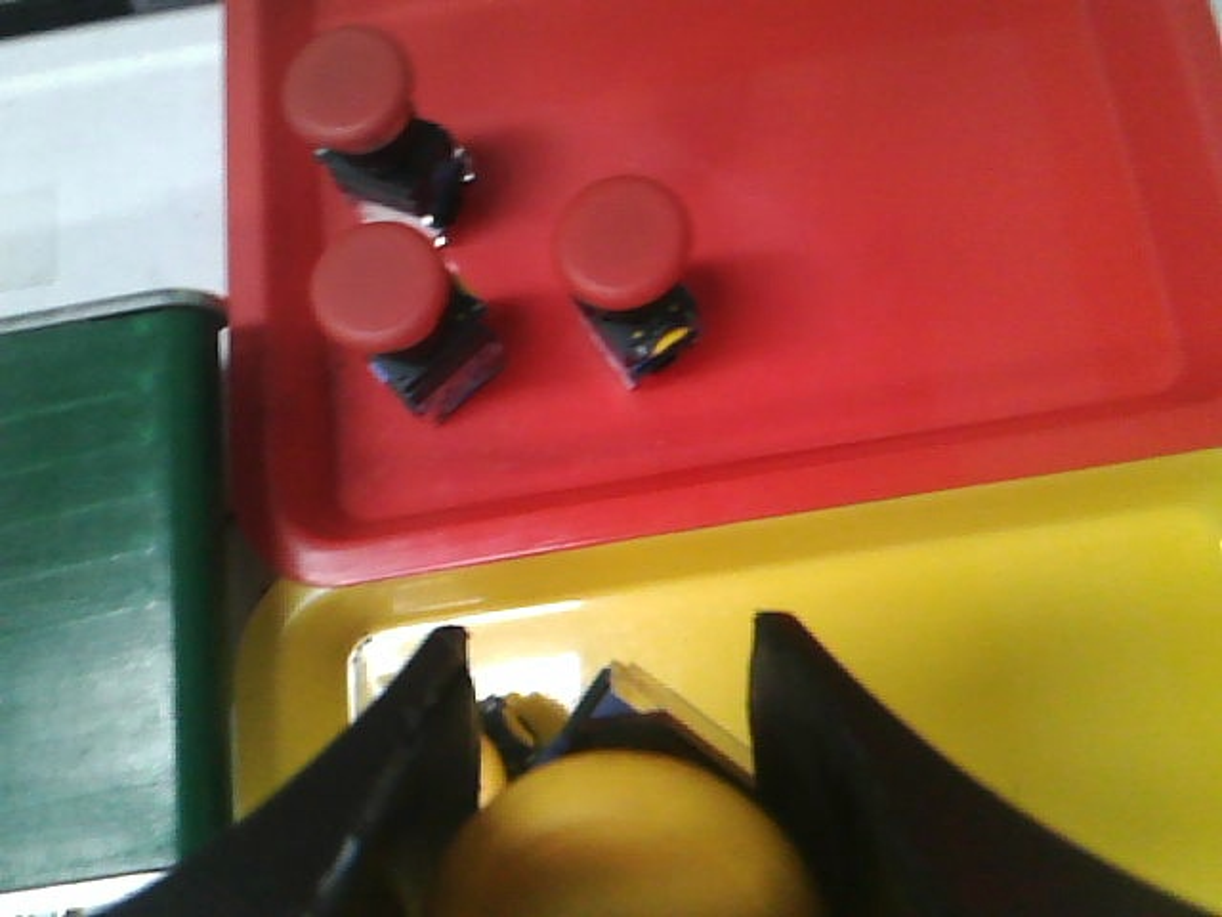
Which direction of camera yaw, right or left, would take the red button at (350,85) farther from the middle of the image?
right

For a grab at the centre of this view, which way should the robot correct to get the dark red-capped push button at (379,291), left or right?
left

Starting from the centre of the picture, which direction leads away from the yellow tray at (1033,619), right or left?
left

